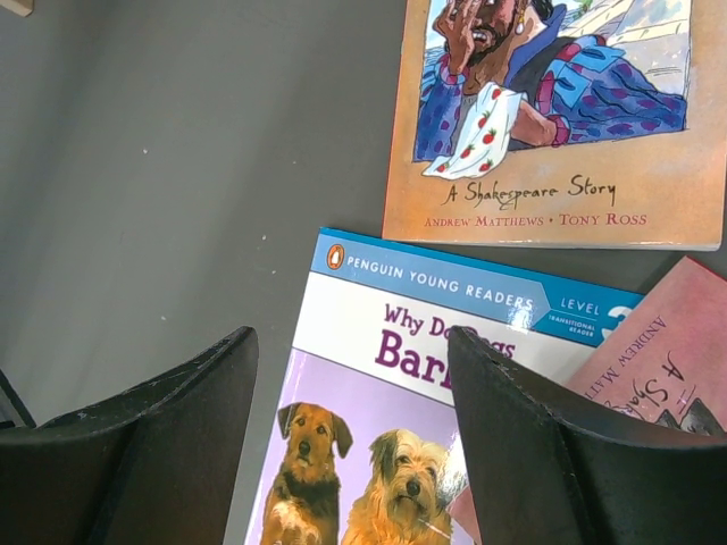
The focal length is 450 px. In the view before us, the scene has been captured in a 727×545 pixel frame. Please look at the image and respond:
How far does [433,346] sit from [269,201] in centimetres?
12.5

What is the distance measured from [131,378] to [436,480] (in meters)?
0.214

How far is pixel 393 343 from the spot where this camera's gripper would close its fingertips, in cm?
6.0

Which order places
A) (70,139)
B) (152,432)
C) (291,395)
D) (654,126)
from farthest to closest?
(70,139), (291,395), (654,126), (152,432)

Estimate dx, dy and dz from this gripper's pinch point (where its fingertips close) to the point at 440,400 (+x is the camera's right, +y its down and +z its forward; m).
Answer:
(0.037, 0.033, 0.043)

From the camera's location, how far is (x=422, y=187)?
20.4 cm

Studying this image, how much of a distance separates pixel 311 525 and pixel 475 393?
148 mm

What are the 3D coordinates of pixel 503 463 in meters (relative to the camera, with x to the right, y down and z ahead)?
(0.029, 0.039, 0.093)

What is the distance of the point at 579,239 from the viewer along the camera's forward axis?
0.163 m

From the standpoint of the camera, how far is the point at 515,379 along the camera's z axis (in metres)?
0.097

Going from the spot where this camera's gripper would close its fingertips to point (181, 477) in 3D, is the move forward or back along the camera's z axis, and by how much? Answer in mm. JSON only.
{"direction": "back", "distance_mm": 65}

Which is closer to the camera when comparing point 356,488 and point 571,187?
point 571,187

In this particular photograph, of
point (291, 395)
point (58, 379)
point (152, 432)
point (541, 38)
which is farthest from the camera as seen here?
point (58, 379)

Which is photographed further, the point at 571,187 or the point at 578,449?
the point at 571,187

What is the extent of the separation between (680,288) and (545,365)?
0.053m

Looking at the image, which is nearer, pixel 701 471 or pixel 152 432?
pixel 701 471

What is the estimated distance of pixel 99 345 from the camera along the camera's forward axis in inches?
12.33

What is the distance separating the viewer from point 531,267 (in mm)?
183

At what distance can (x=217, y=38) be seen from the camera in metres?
0.286

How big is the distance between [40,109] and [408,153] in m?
0.361

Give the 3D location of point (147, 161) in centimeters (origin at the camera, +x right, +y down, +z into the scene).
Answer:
(-15.0, -8.0, 30.7)

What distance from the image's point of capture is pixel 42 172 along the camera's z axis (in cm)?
37.2

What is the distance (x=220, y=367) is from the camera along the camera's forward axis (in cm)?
10.8

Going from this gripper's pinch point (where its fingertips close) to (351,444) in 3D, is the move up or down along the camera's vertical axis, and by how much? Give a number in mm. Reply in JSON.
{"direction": "down", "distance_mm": 60}

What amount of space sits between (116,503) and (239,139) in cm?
23.9

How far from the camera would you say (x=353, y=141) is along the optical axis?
230 millimetres

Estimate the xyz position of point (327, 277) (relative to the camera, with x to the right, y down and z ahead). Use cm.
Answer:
(-1.8, 0.1, 22.6)
